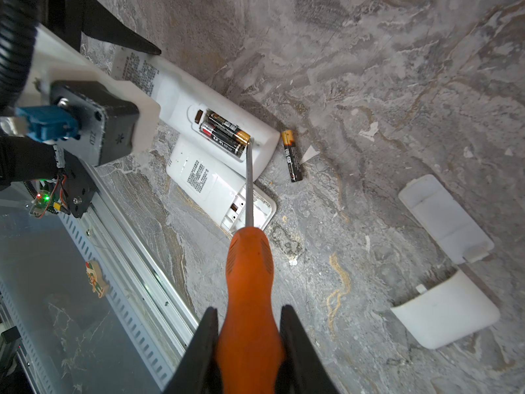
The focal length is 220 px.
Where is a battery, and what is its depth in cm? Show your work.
Pixel: (291, 155)
Endpoints: (286, 130), (297, 180)
Span in the image = sqrt((297 - 286)**2 + (180 - 130)**2) = 51 px
Actual span ~ 4.3 cm
Distance from the camera = focal length * actual span / span in the image = 220 * 4.3 / 51 = 18.5 cm
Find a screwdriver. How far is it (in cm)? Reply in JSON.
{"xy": [250, 348], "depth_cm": 6.7}
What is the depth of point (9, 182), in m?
0.29
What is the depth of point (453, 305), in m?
0.15
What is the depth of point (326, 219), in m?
0.19
